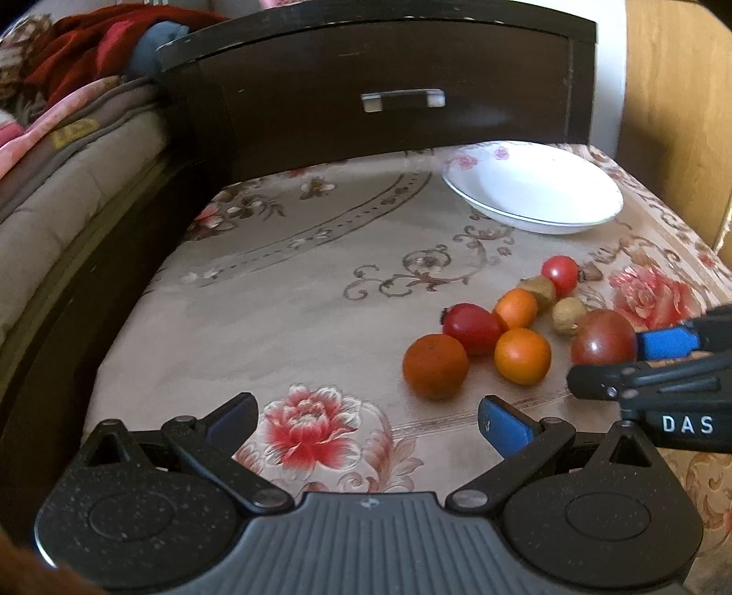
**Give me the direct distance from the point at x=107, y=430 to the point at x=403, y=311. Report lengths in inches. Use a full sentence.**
The 3D distance between the point at x=107, y=430 and the point at x=403, y=311 comes to 7.5 in.

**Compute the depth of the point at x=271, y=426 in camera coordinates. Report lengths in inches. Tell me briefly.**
The scene depth at the point at x=271, y=426 is 7.0 in.

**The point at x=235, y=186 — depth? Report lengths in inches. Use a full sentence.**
The range from the camera to the point at x=235, y=186 is 15.3 in.

